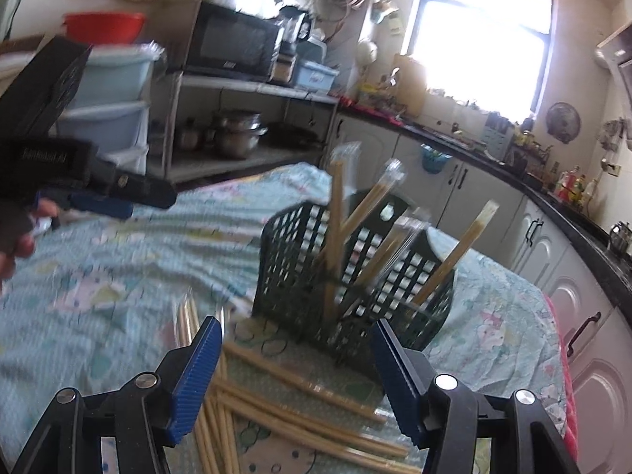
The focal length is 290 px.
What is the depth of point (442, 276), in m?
0.25
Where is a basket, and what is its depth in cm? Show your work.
Position in the image: (292, 287)
Edge pixels: (315, 346), (397, 196)
Size in pixels = sqrt((397 - 315)^2 + (346 - 196)^2) = 171 px
Actual size: about 17.1 cm
Depth = focal length * actual size / size in pixels = 290 * 17.1 / 171 = 29.0 cm
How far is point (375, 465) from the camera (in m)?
0.19
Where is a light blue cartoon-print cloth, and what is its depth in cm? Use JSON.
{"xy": [83, 317], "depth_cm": 24.4}
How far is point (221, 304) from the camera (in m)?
0.31
